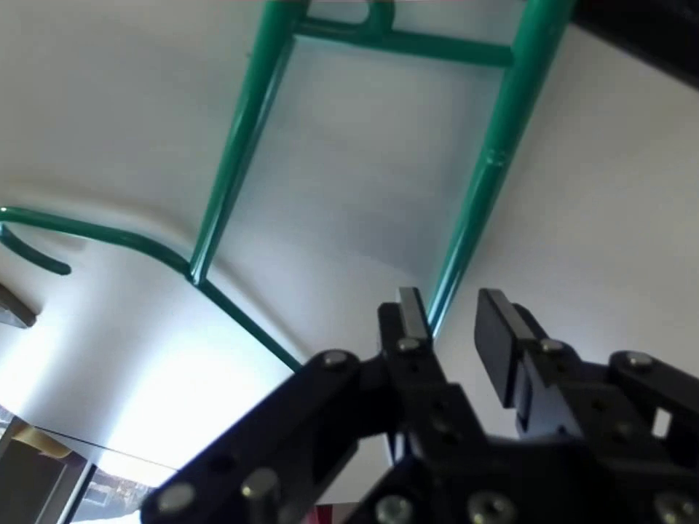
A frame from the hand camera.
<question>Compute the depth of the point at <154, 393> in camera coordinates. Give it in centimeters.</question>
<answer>55.7 centimeters.</answer>
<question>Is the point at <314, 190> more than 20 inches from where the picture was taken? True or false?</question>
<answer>False.</answer>
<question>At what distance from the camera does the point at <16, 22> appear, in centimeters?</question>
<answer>14.6 centimeters.</answer>
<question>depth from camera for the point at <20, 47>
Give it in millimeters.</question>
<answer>154 millimeters.</answer>
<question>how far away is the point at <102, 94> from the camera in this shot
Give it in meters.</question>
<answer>0.163 meters.</answer>
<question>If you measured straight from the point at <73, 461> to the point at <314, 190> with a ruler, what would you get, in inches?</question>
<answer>103.5 inches.</answer>
